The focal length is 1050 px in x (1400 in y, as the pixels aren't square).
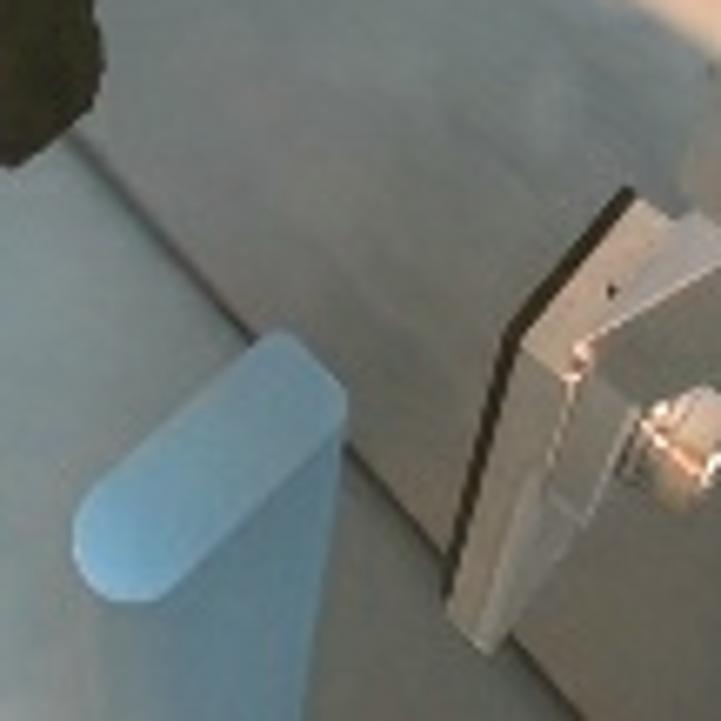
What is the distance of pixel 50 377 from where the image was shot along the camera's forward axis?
370 mm

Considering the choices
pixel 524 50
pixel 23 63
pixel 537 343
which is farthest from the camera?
pixel 524 50

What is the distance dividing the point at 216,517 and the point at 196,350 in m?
0.222

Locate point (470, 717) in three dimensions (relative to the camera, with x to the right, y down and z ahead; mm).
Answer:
(34, 83, 326)

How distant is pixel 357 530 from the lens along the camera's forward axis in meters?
0.355

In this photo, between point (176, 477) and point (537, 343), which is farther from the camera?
point (176, 477)

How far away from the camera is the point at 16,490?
1.126 feet

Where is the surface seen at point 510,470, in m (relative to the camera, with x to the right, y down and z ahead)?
(0.017, 0.010, 0.124)

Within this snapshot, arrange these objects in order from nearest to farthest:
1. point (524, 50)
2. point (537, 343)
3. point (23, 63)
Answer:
point (537, 343) < point (23, 63) < point (524, 50)

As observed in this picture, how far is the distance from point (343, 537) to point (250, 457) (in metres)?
0.181

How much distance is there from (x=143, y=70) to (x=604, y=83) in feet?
0.579

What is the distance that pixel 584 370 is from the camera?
0.372 ft

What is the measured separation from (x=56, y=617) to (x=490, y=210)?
6.67 inches

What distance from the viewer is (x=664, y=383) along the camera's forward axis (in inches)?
4.27

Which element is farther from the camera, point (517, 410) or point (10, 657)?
point (10, 657)

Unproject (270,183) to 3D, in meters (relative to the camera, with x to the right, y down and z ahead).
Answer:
(-0.033, -0.047, 0.383)

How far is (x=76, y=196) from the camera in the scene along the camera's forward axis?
0.418 meters

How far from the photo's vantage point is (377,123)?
14.39 inches

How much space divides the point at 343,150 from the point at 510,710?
0.498 ft

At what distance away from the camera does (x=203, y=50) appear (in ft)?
1.308

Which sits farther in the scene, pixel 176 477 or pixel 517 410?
pixel 176 477

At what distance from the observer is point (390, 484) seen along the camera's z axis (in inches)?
14.00

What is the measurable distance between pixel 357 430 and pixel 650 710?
115 millimetres
